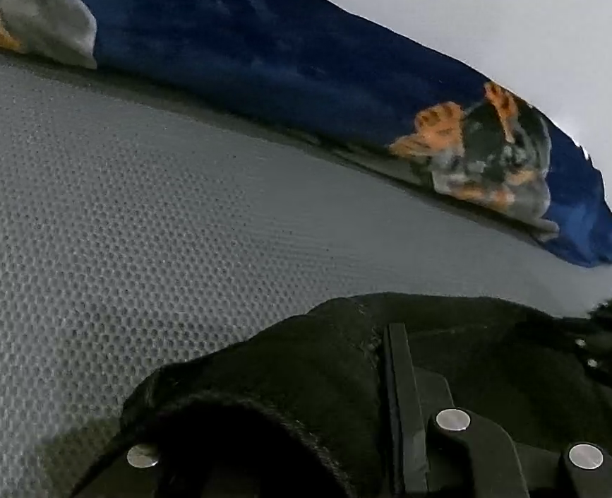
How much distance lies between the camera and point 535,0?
341 millimetres

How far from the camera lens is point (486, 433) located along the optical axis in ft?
0.24

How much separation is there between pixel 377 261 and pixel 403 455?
0.26 metres

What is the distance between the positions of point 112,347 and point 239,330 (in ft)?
0.24

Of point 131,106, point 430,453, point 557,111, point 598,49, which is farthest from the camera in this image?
point 557,111

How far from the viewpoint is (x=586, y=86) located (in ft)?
1.40

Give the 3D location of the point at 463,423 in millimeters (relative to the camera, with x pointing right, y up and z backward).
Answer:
(31, -36, -78)

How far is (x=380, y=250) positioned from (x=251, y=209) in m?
0.11

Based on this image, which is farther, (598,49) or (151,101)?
(598,49)

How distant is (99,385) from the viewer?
0.603 ft

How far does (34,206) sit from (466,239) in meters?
0.38

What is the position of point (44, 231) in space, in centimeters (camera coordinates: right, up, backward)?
(-14.4, 0.7, -20.7)

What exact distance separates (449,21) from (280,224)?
0.26m

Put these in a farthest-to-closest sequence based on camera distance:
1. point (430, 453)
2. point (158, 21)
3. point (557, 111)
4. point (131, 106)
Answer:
point (557, 111) > point (131, 106) > point (158, 21) > point (430, 453)

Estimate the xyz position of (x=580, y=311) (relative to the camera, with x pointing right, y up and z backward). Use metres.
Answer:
(0.351, -0.088, -0.478)

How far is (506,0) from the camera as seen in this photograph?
0.34m

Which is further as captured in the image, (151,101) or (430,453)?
(151,101)

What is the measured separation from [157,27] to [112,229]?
0.445 ft

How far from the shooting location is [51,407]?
0.17 m

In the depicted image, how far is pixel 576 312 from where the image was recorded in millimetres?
470

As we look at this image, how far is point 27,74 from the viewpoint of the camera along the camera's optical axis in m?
0.25

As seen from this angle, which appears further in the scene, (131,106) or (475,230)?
(475,230)

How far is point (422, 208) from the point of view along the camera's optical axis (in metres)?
0.41
